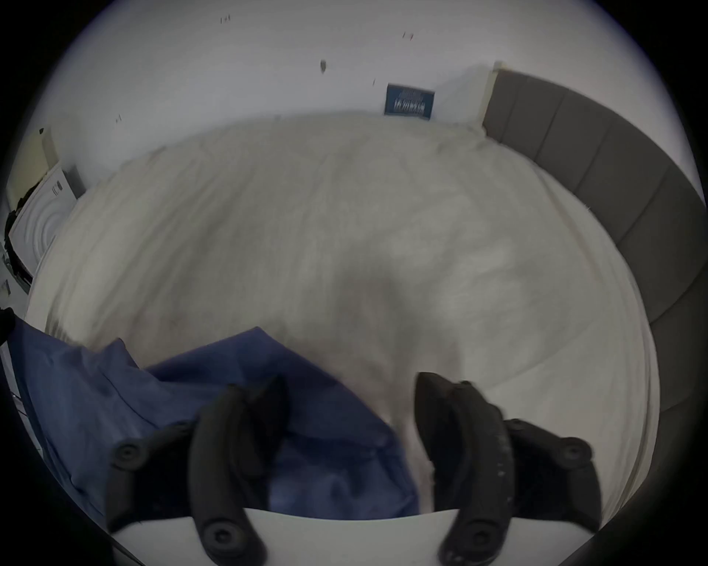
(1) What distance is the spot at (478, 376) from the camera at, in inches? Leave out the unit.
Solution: 4.4
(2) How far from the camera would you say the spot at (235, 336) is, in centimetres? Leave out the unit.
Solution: 11.5
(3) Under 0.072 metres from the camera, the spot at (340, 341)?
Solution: no
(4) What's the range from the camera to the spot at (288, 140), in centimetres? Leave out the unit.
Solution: 31.5
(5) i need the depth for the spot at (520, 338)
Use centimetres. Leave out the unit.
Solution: 12.4
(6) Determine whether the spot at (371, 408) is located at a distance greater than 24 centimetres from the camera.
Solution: no
